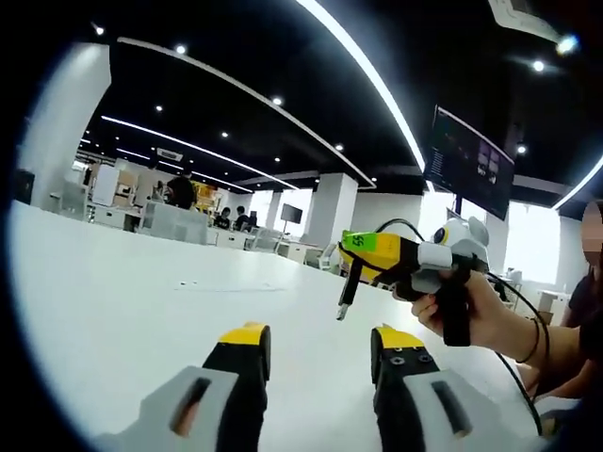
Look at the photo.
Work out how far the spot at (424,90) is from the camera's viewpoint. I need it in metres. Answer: 1.720 metres
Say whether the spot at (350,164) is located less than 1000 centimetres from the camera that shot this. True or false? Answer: true
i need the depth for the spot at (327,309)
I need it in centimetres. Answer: 42.5 centimetres
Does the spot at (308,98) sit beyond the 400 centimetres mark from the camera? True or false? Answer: false
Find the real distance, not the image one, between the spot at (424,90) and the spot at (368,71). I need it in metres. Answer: 0.958 metres
